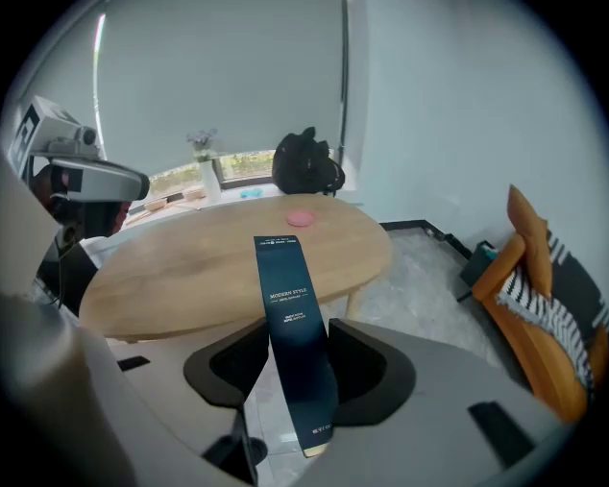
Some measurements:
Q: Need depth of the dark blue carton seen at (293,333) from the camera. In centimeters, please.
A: 9.3 cm or so.
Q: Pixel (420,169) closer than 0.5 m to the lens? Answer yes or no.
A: no
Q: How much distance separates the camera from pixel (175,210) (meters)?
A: It's 0.721 m away.
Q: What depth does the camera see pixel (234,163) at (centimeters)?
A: Roughly 93.0 cm from the viewpoint.
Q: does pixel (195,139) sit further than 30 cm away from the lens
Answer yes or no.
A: yes
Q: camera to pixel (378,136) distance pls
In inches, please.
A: I'd estimate 27.6 in.
